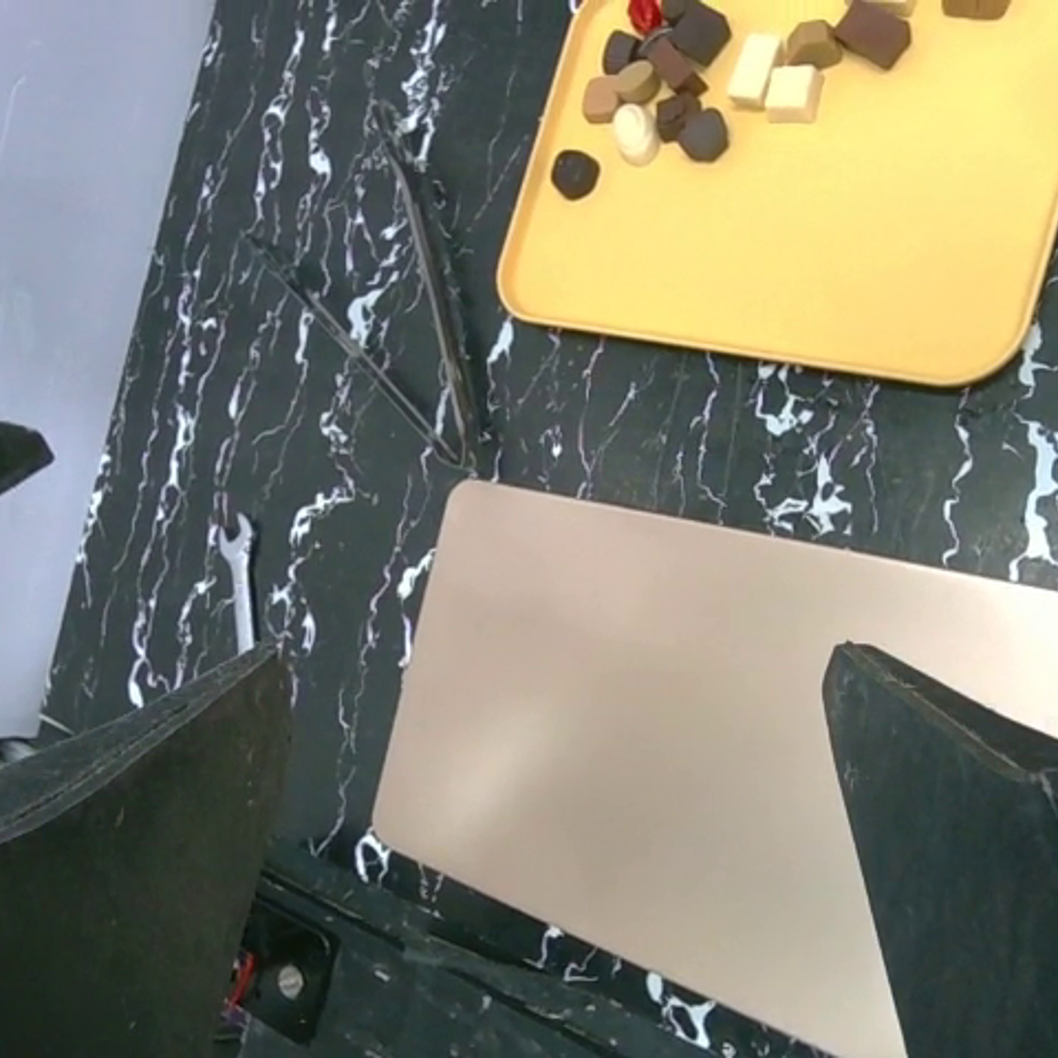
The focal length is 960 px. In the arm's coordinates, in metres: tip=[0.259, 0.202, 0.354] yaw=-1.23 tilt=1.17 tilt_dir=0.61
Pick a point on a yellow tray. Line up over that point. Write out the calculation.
Yellow tray: at (840, 252)
Spot straight below the gripper: (949, 715)
Gap right in the image ≈ -0.031 m
Gap up in the image ≈ 0.236 m
Image right, in the arm's axes = (cos(yaw), sin(yaw)) = (cos(-1.23), sin(-1.23)) = (0.334, -0.942)
Image up, in the arm's axes = (-sin(yaw), cos(yaw)) = (0.942, 0.334)
Move = gap right × image right + gap up × image up = -0.031 × (0.334, -0.942) + 0.236 × (0.942, 0.334) = (0.212, 0.108) m
Goal = tip + move = (0.259, 0.202) + (0.212, 0.108) = (0.471, 0.310) m
Length of the move = √(0.212² + 0.108²) = 0.238 m
Lined up already (within 0.02 m)? 0.238 ≥ 0.02, so no
